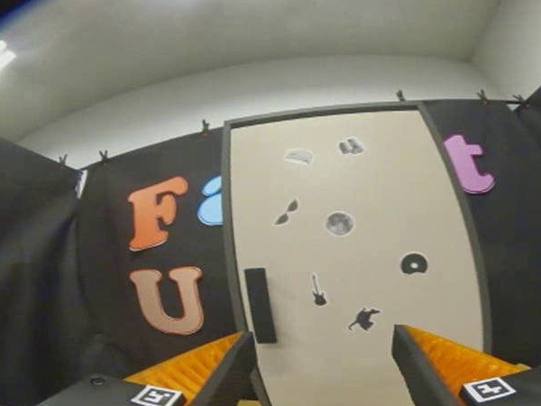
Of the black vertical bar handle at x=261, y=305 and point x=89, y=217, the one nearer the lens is the black vertical bar handle at x=261, y=305.
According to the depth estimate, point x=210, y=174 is 43.1 inches from the camera.
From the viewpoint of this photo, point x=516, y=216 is 31.2 inches away.
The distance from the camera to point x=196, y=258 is 38.0 inches.
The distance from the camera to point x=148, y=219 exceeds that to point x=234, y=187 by 21.8 inches.
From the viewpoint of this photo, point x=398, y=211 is 17.4 inches away.
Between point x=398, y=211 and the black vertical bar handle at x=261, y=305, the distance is 10.9 inches.
